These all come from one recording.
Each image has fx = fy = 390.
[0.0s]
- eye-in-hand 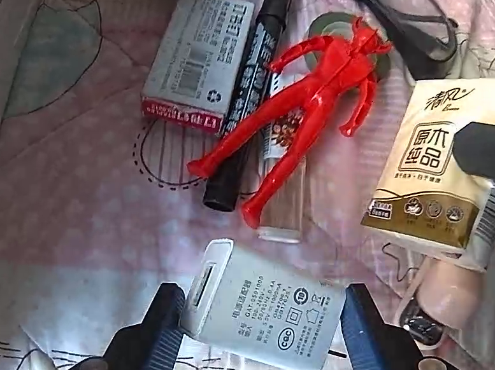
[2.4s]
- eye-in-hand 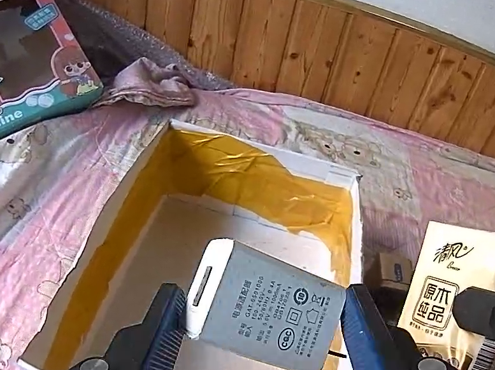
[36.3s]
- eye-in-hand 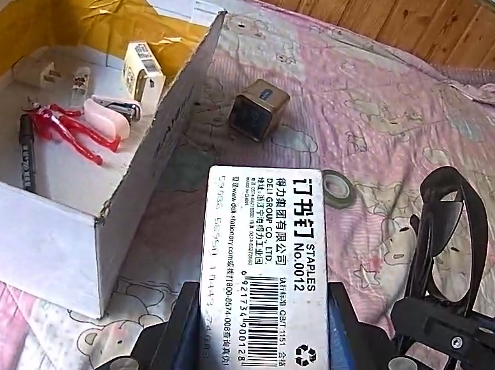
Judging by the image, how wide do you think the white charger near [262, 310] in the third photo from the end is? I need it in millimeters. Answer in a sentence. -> I'd put it at 29 mm.
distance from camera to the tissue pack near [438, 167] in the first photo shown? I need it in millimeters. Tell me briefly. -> Depth: 134 mm.
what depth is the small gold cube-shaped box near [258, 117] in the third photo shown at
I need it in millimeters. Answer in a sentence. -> I'd say 429 mm.
